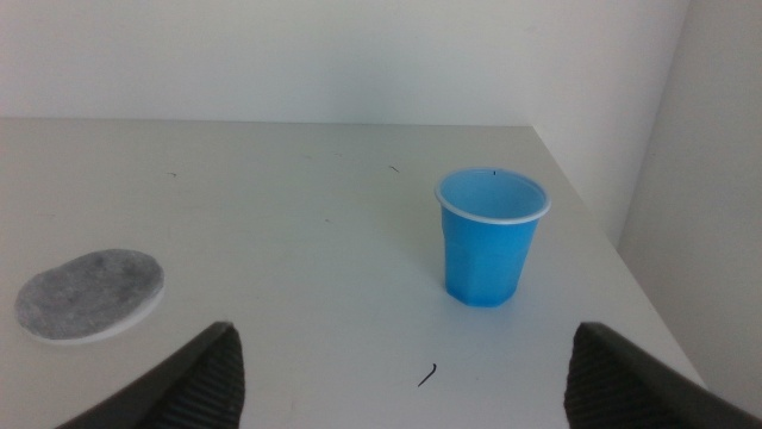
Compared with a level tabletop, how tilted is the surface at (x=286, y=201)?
approx. 0°
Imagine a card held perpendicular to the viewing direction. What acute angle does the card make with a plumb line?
approx. 31°
